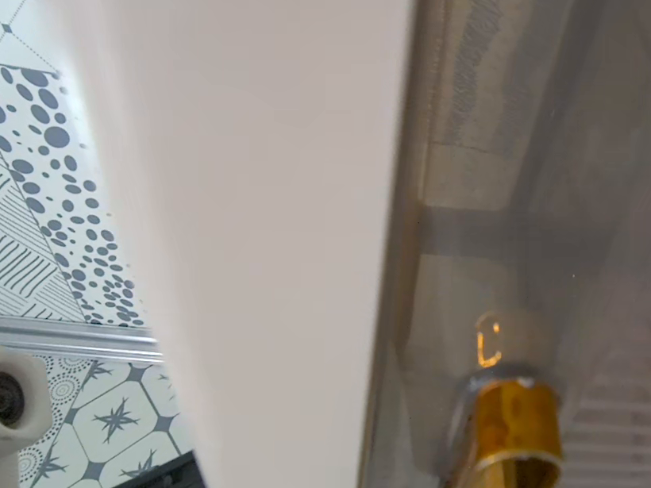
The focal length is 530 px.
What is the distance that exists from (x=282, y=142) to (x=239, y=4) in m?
0.010

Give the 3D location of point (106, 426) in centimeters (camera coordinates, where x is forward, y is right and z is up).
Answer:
(76.1, -25.3, -20.7)

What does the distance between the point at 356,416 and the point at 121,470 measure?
0.730 metres

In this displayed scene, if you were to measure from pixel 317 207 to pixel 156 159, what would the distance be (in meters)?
0.013

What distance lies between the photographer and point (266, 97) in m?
0.043

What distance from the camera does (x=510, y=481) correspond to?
0.073 metres

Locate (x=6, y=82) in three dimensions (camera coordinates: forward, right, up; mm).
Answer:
(537, -258, 130)

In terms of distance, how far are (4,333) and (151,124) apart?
0.866 m

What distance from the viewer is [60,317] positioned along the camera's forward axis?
0.810 meters

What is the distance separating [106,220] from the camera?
25.71 inches

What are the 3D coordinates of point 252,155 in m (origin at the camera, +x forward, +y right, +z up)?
(0.046, -0.005, 0.007)

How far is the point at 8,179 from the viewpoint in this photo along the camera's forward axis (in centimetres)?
63.1

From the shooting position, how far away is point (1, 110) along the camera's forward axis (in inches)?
22.11

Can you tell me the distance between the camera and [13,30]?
494 mm

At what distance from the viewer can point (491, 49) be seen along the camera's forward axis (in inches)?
1.68

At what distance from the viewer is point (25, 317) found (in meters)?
0.820
